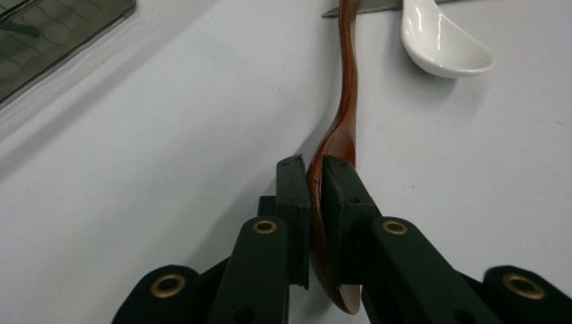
**Point to a wooden spoon, then give the depth in m. Answer "can't see it" if you can't see it.**
(x=346, y=115), 0.134 meters

